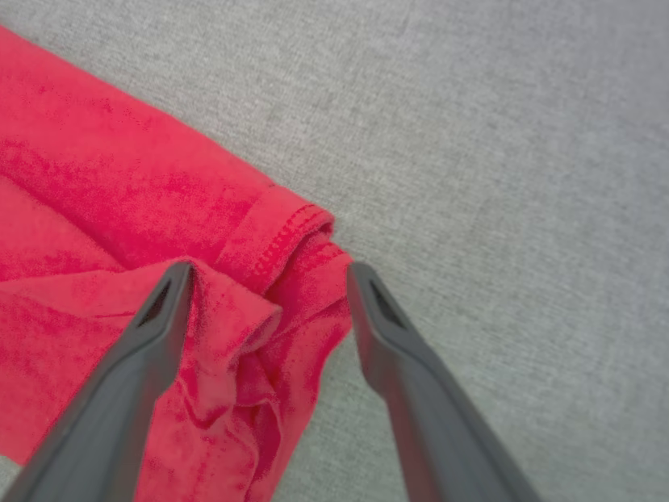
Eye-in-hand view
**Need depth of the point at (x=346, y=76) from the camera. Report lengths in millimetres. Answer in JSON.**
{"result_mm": 157}

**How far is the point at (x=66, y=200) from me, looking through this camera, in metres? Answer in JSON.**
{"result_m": 0.131}

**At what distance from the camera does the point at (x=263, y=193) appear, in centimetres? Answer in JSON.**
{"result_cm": 13.3}

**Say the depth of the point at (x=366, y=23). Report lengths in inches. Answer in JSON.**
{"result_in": 6.4}

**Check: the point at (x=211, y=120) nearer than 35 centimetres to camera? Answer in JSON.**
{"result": true}

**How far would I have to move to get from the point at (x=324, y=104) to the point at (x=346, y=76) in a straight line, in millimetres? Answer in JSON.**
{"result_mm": 15}

